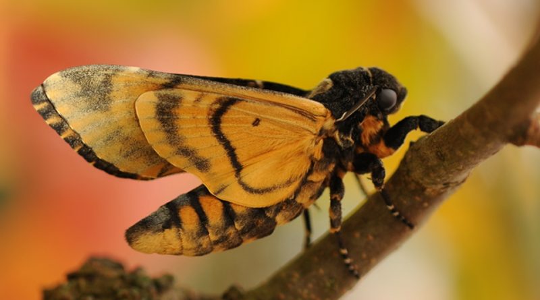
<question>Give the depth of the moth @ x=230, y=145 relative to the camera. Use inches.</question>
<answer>5.0 inches</answer>
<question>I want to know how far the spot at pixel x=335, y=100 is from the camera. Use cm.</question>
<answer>13.2 centimeters</answer>
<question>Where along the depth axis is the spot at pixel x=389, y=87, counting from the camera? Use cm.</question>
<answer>13.7 centimeters</answer>
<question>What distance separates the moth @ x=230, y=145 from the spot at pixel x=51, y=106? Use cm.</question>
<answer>2.5 centimeters</answer>
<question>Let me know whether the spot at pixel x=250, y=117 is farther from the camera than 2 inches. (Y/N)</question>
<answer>Y</answer>
